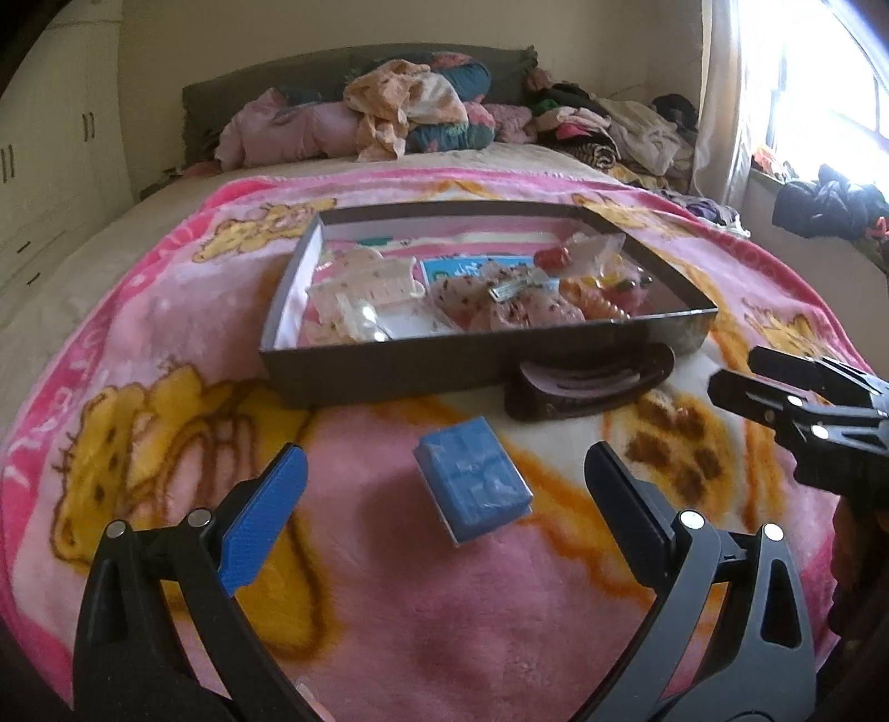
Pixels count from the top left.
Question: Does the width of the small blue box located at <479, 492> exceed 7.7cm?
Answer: No.

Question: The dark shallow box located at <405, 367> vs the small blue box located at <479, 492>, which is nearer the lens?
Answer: The small blue box.

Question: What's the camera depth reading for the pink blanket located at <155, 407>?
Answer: Roughly 14.9cm.

